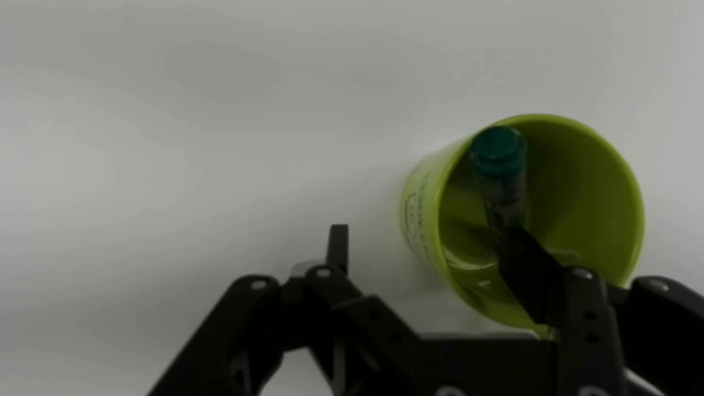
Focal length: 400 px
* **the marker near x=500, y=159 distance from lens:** 14 cm
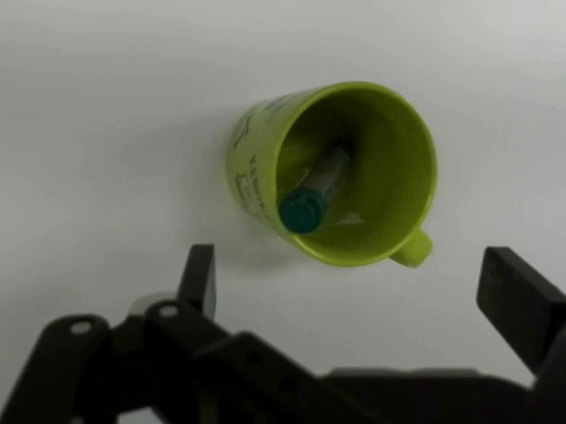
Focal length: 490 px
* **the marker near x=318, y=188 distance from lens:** 21 cm
